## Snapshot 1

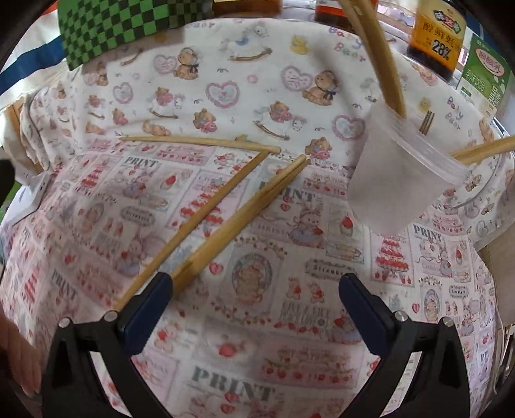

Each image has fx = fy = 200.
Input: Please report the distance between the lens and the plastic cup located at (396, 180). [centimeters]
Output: 11.2 centimeters
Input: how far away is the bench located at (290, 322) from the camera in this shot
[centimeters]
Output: 11.7 centimeters
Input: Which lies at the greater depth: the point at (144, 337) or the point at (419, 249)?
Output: the point at (419, 249)
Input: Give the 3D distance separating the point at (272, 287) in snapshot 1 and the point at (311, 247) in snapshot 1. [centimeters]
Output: 4.4 centimeters
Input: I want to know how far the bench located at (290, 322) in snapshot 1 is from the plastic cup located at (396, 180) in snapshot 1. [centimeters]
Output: 12.3 centimeters
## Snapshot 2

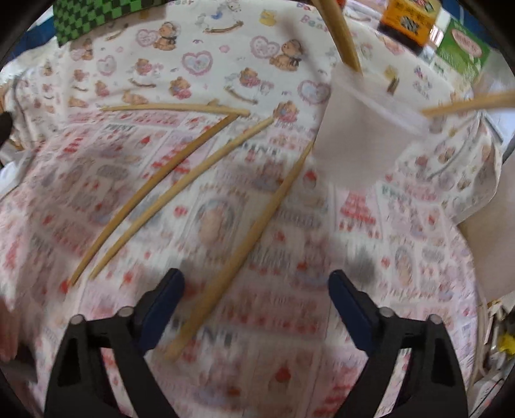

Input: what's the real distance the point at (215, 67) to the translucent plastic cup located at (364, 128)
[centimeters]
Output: 16.1 centimeters
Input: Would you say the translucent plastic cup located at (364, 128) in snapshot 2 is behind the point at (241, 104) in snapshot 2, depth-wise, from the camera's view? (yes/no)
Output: no
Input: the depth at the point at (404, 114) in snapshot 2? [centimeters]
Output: 8.9 centimeters
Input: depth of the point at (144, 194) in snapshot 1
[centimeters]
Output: 17.3 centimeters
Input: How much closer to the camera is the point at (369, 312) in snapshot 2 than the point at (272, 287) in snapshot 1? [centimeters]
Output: 6.5 centimeters
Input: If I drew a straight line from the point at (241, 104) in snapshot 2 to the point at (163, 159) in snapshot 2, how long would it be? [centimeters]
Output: 11.2 centimeters
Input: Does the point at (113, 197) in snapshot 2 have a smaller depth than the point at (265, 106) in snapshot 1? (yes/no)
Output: yes
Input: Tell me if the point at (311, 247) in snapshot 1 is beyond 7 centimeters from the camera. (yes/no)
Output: yes
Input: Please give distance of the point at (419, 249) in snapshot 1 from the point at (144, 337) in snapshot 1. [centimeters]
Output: 23.4 centimeters
